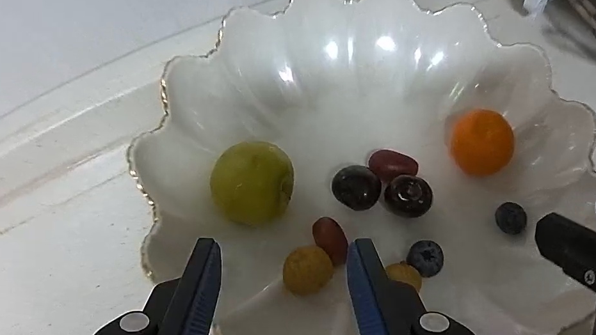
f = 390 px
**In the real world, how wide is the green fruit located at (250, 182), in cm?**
4.7

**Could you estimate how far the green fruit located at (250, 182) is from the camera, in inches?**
8.2

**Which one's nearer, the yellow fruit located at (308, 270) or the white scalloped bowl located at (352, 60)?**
yellow fruit

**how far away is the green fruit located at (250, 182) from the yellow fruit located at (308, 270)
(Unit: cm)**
5.7

